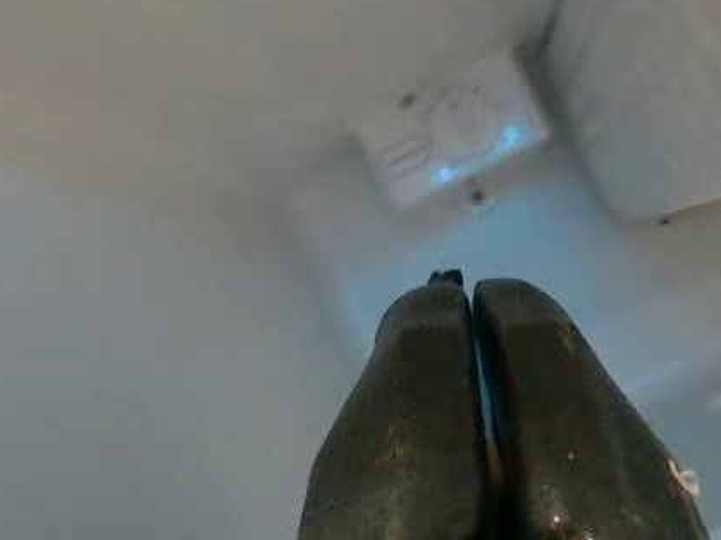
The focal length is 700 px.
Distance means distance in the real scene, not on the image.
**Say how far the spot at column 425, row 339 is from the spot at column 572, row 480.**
2.1 centimetres

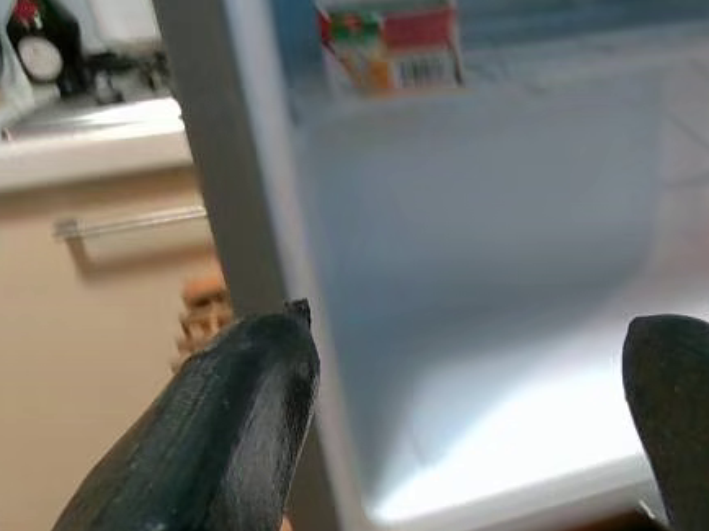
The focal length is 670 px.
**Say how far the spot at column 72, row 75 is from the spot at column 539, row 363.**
85.1 centimetres

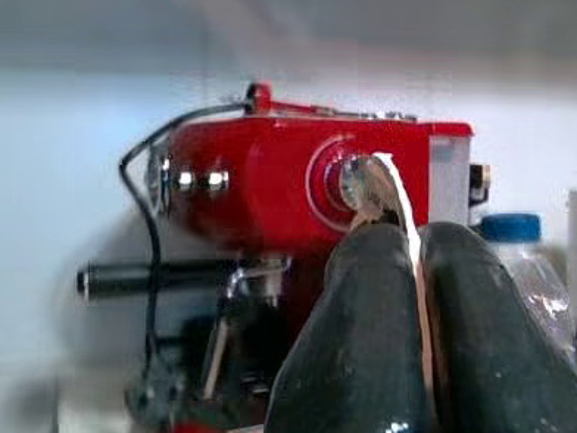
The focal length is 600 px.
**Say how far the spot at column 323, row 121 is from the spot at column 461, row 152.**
14.9 centimetres

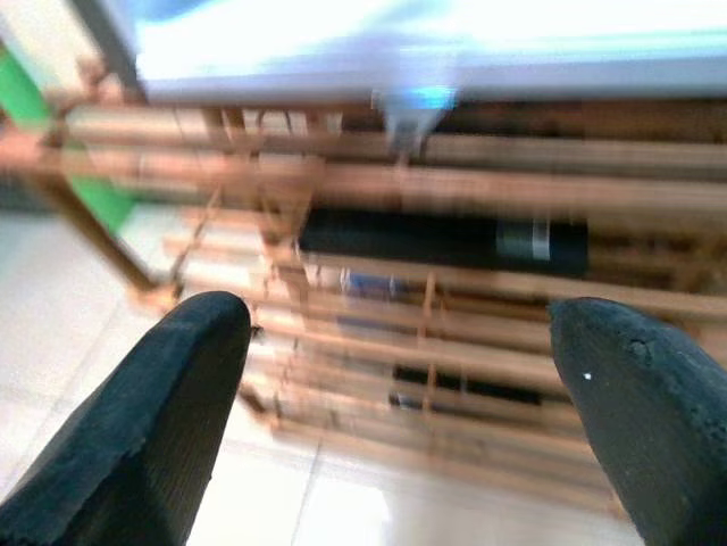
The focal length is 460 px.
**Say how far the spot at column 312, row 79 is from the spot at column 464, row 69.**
8.9 centimetres

